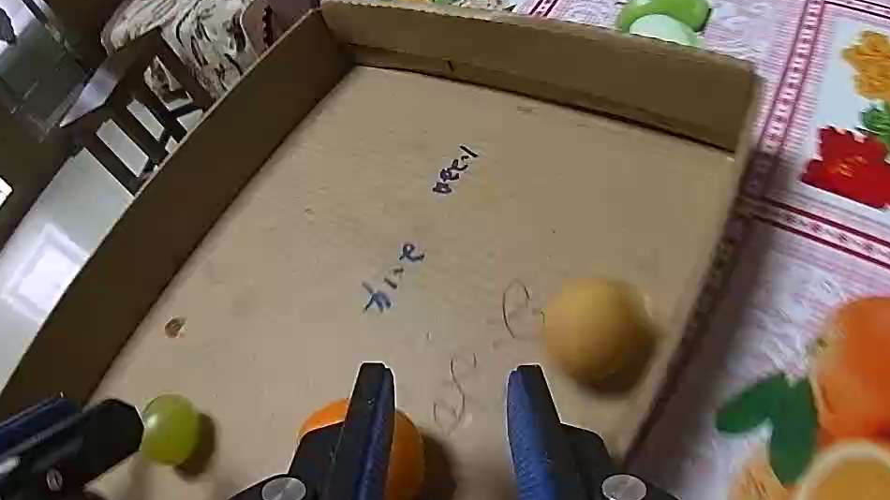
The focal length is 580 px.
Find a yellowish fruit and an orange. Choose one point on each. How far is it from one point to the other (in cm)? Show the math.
Yellowish fruit: at (596, 330), depth: about 14.1 cm
Orange: at (867, 356), depth: about 12.6 cm
Difference in the image plane: about 8.0 cm
Depth difference = 14.1 - 12.6 = 1.5 cm
Straight-line distance = sqrt(difference in the image plane^2 + depth difference^2) = sqrt(8.0^2 + 1.5^2) = 8.1 cm
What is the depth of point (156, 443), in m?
0.169
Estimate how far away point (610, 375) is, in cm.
15.0
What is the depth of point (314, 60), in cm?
26.8
